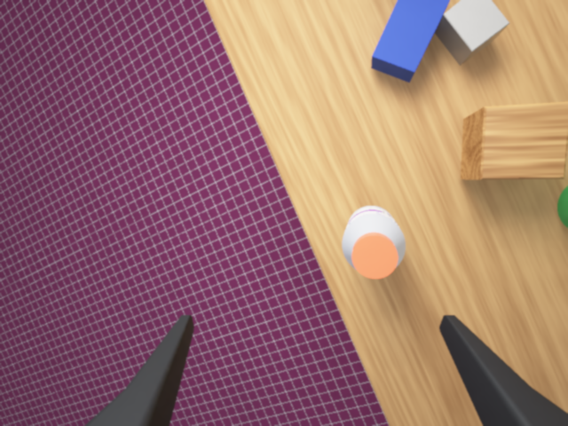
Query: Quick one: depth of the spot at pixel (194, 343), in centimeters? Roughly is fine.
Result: ~137 centimeters.
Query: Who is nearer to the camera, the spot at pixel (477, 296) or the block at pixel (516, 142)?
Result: The block at pixel (516, 142).
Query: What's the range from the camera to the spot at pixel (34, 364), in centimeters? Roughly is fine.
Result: ~163 centimeters.
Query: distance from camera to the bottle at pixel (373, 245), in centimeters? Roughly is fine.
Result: ~21 centimeters.
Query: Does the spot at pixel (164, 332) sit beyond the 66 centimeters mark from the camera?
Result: Yes.
